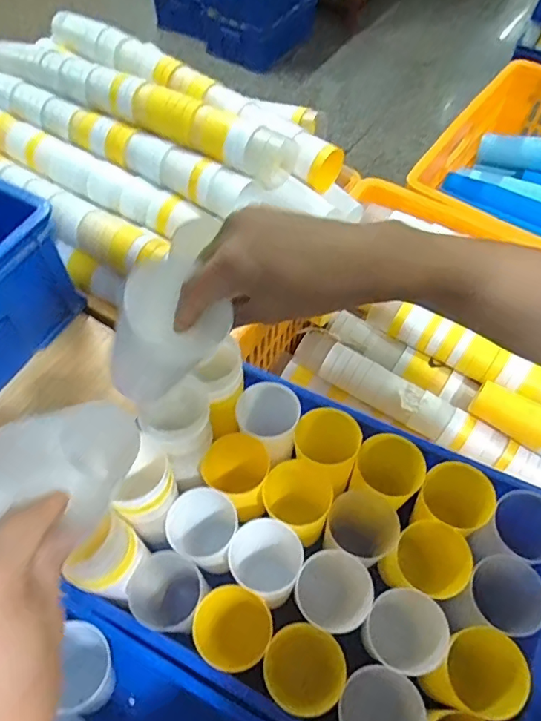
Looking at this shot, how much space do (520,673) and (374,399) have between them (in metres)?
0.433

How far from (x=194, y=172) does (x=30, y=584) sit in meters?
0.614

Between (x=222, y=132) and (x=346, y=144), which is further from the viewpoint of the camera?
(x=346, y=144)

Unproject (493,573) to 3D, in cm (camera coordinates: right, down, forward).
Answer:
(19.6, 18.8, 45.6)

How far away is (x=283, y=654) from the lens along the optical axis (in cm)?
40.1

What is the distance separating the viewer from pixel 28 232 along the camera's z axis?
1.940 ft

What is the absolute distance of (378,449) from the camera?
51.5 cm

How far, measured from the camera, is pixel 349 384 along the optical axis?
80.5 centimetres

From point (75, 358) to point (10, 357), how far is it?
0.256 feet

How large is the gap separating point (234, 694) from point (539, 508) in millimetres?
306

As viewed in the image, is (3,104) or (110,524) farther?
(3,104)

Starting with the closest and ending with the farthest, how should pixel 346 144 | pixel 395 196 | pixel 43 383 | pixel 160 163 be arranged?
1. pixel 43 383
2. pixel 160 163
3. pixel 395 196
4. pixel 346 144

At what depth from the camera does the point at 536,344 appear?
0.348 metres

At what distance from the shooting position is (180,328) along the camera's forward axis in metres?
0.356

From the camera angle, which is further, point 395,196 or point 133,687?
point 395,196

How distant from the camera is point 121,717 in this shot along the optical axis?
18.08 inches

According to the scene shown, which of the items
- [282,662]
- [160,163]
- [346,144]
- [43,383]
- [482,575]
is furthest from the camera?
[346,144]

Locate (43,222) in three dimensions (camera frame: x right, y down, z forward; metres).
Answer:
(-0.258, -0.156, 0.599)

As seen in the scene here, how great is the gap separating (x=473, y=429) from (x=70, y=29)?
3.098 feet

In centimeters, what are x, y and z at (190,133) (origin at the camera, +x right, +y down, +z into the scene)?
(-11.0, -30.9, 73.7)

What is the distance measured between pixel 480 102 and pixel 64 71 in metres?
0.820

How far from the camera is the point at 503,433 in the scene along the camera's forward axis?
748mm

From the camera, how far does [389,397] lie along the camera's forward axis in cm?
78.2
